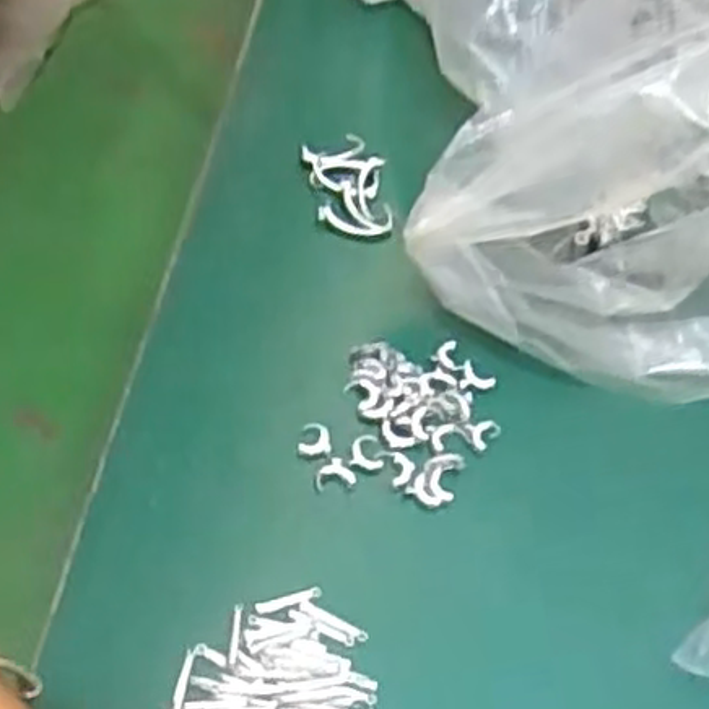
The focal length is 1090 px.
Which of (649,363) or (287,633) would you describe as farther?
(649,363)

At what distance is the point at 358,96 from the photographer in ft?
1.695

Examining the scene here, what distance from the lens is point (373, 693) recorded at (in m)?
0.354

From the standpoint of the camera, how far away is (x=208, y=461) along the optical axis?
40.0 cm

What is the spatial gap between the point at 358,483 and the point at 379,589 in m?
0.044

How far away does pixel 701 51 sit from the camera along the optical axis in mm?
380

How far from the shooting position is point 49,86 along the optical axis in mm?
1530

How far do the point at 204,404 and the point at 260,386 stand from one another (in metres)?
0.024

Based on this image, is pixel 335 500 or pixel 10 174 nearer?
pixel 335 500

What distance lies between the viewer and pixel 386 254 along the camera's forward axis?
1.546 ft

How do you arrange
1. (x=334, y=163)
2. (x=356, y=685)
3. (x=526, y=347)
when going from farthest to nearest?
(x=334, y=163) → (x=526, y=347) → (x=356, y=685)

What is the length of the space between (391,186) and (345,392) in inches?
4.40

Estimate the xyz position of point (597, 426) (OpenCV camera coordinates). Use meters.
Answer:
(0.091, 0.029, 0.437)

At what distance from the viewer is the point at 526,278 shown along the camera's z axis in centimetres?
44.3

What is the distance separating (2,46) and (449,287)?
1.328m

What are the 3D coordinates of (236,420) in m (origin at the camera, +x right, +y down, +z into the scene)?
(-0.045, 0.025, 0.412)

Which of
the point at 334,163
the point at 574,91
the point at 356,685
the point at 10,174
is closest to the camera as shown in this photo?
the point at 356,685

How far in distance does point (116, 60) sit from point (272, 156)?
1.135m

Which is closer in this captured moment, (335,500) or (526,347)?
(335,500)

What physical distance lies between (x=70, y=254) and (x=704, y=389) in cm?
103.0

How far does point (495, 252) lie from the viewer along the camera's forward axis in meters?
0.439

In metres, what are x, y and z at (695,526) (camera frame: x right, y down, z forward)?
(0.121, 0.063, 0.410)

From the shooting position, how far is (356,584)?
0.378 m
